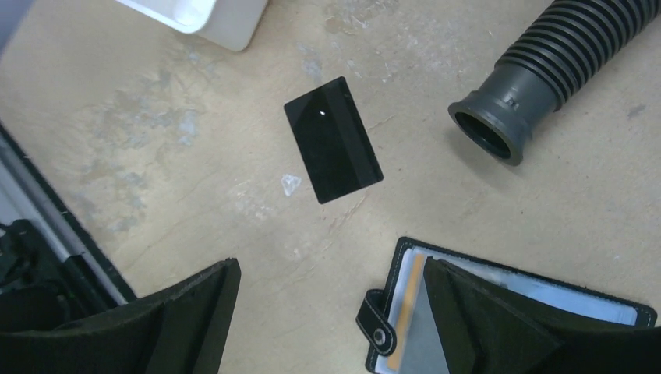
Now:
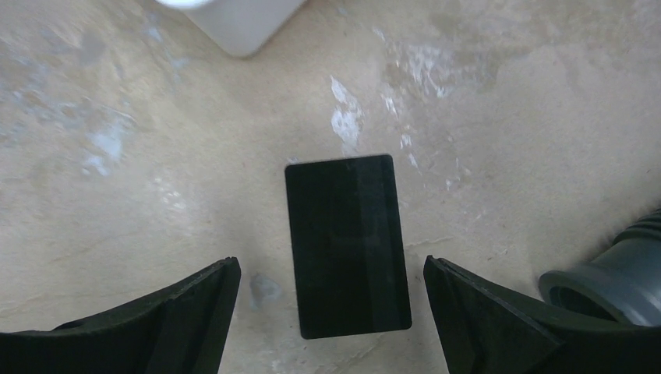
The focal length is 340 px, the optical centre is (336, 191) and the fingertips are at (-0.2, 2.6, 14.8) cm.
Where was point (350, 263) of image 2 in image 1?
[335, 150]
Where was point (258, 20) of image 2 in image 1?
[240, 24]
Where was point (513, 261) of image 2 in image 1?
[440, 117]
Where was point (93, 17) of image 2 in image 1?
[161, 60]
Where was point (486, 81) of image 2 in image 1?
[392, 5]
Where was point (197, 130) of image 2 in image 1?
[230, 102]
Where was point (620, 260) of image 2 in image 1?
[488, 82]
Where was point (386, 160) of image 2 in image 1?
[341, 80]
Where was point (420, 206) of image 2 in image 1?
[370, 102]
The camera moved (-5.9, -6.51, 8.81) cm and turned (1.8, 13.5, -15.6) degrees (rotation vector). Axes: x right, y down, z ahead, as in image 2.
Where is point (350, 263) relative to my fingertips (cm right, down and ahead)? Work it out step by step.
In image 1: (335, 150)
Lens distortion: small
Without the rotation = (335, 150) rotated by (-1.8, -13.5, 15.6) degrees = (265, 150)
Parallax in y = 150 − 263 = -113 px
Pixels from centre = 150 − 191 = -41 px
Depth = (focal length × move down − pixels from centre × move ahead) ÷ parallax = (340 × (-6.51) − (-41) × 8.81) ÷ (-113) = (-2213.4 − (-361.21)) ÷ (-113) = -1852.19 ÷ (-113) = 16.4 cm
Right of the camera = (x − centre x) × depth ÷ focal length = (350 − 336) × 16.4 ÷ 340 = 0.7 cm
Down from the camera = (y − centre y) × depth ÷ focal length = (263 − 191) × 16.4 ÷ 340 = 3.5 cm
From the fingertips = (right, down, depth) − fingertips = (0.7, 3.5, 16.4) − (-0.2, 2.6, 14.8) = (0.9, 0.9, 1.6) cm
Is that point where the fingertips would close? maybe
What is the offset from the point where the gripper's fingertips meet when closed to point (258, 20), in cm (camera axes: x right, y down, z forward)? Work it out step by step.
In image 1: (240, 24)
Lens distortion: small
Without the rotation = (240, 24) rotated by (-1.8, -13.5, 15.6) degrees = (202, -8)
Parallax in x = 202 − 258 = -56 px
Pixels from centre = 202 − 336 = -134 px
Depth = (focal length × move right − pixels from centre × move ahead) ÷ parallax = (340 × (-5.9) − (-134) × 8.81) ÷ (-56) = (-2006 − (-1180.54)) ÷ (-56) = -825.46 ÷ (-56) = 14.7 cm
Right of the camera = (x − centre x) × depth ÷ focal length = (258 − 336) × 14.7 ÷ 340 = -3.4 cm
Down from the camera = (y − centre y) × depth ÷ focal length = (20 − 191) × 14.7 ÷ 340 = -7.4 cm
From the fingertips = (right, down, depth) − fingertips = (-3.4, -7.4, 14.7) − (-0.2, 2.6, 14.8) = (-3.2, -10.0, -0.1) cm
Is that point where the fingertips would close? no
